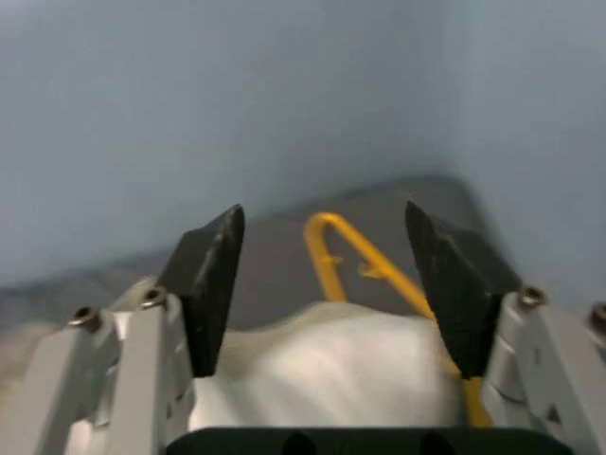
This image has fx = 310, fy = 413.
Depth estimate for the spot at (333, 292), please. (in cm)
42.9 cm.

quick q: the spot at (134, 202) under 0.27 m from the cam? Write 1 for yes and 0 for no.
0

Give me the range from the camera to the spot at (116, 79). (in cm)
43.9 cm.

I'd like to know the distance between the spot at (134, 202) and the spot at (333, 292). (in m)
0.387 m.

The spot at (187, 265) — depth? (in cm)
10.0 cm.

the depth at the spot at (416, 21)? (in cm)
39.0 cm.

